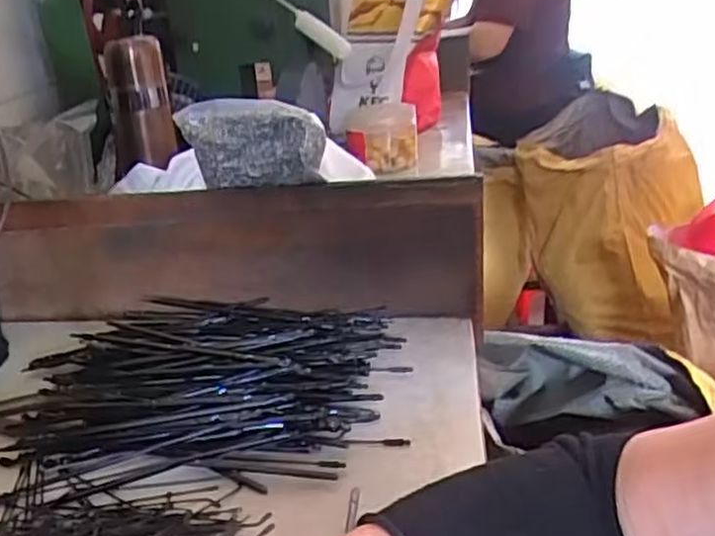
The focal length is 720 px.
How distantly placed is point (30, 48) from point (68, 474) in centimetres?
67.5

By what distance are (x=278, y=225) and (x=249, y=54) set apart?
504 millimetres

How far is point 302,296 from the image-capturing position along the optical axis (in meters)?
0.639

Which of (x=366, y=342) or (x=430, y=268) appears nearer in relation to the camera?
(x=366, y=342)

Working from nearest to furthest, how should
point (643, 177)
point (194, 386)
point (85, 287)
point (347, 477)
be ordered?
point (347, 477)
point (194, 386)
point (85, 287)
point (643, 177)

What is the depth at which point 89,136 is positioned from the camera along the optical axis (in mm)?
808

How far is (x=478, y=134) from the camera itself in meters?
1.881

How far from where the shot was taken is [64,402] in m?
0.491

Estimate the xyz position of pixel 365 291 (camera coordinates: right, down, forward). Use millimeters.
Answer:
(5, 21, 637)

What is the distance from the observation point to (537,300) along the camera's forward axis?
2.431 m

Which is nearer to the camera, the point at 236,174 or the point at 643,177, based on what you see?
the point at 236,174

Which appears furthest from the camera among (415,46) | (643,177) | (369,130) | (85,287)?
(643,177)

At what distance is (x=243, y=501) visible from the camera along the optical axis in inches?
16.14

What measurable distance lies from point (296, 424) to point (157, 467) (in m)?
0.092

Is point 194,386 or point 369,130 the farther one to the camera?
point 369,130

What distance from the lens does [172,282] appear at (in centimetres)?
63.2

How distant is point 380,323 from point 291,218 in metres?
0.117

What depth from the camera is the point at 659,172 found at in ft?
5.199

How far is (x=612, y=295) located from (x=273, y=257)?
1145mm

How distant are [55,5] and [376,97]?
0.601m

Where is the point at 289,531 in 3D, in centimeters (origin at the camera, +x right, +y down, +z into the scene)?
(-3.8, 14.8, 39.4)

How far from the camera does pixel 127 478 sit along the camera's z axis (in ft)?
1.398

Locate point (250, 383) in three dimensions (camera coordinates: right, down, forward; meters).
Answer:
(-0.073, 0.079, 0.480)
